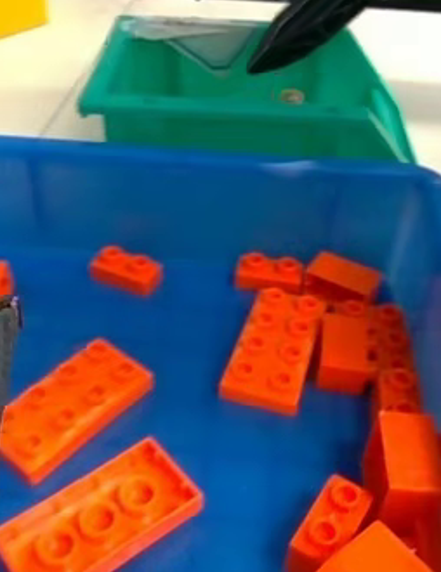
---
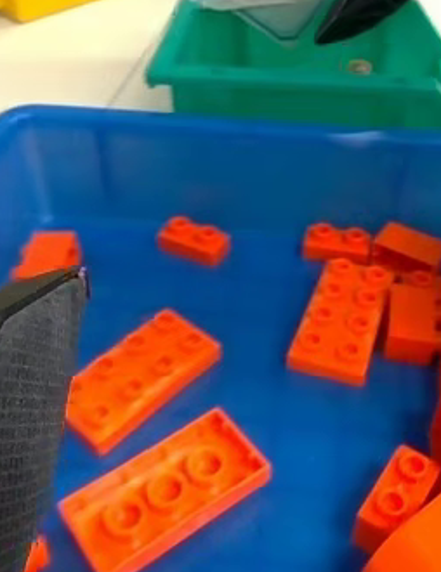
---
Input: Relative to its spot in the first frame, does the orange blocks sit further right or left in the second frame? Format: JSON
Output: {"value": "right"}
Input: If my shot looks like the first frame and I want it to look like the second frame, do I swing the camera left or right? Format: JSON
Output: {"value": "left"}
